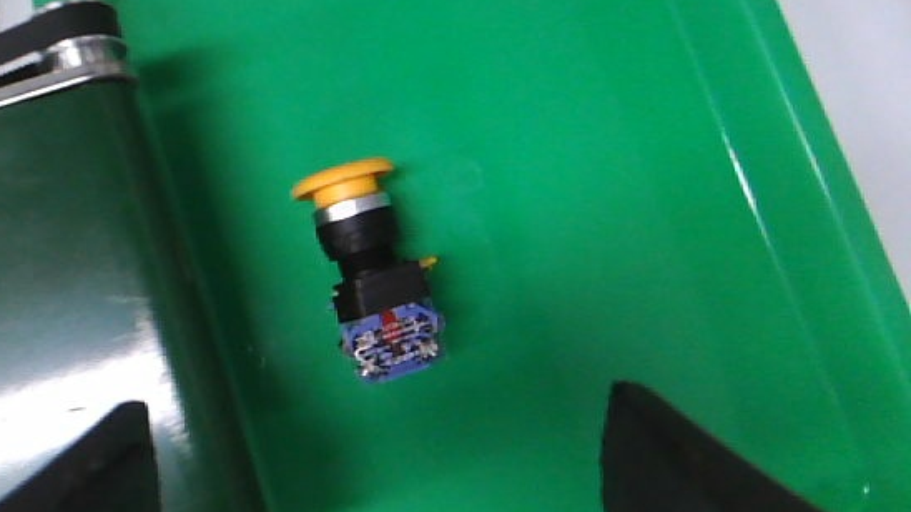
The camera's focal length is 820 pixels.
Left or right: where is the green tray at (547, 30) relative to the jaws? right
How far does the hand have to reach forward to get level with the green tray at (547, 30), in inches? 9.5
Figure out if the end effector must move up or down in its own image frame to point at the green tray at (547, 30). up
